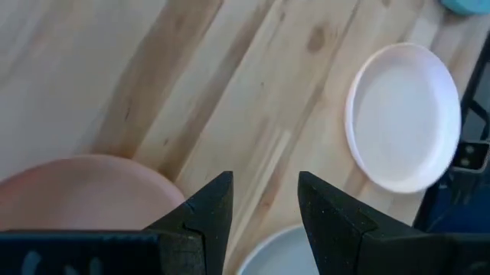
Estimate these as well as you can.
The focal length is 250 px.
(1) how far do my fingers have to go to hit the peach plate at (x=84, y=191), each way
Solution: Approximately 15.1 centimetres left, 5.9 centimetres down and 8.8 centimetres forward.
